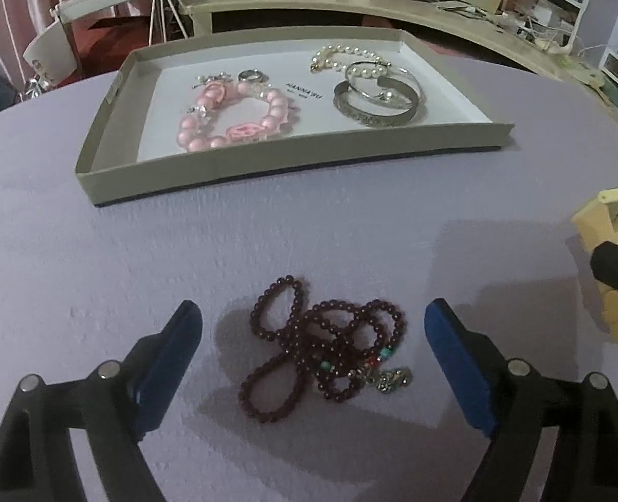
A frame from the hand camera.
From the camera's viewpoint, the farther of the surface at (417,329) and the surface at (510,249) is the surface at (510,249).
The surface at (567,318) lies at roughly 13.6 cm from the camera.
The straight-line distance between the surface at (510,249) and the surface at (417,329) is 8.3 cm.
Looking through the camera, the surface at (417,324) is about 13.5 cm away.
